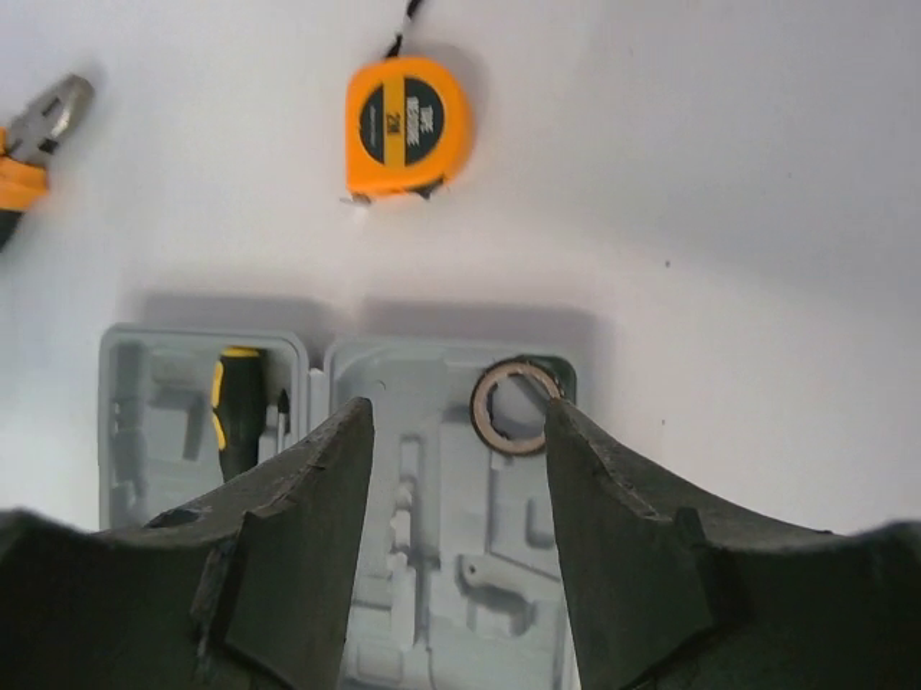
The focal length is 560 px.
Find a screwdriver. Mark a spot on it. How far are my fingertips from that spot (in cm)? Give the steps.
Where the fingertips would meet: pixel (458, 408), depth ≈ 14.9 cm
Screwdriver: pixel (238, 388), depth ≈ 27.4 cm
Ahead = object depth - fingertip depth = 27.4 - 14.9 = 12.5 cm
Right of the fingertips ≈ -10.9 cm
Down from the fingertips ≈ 0.5 cm
Distance = sqrt(ahead^2 + right^2 + down^2) = sqrt(12.5^2 + (-10.9)^2 + 0.5^2) = 16.6 cm
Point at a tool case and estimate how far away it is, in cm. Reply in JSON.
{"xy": [458, 607], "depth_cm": 26.3}
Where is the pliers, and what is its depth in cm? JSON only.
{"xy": [46, 122], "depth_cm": 30.0}
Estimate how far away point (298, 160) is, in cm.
28.7
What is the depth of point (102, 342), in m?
0.30
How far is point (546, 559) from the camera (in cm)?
25.9
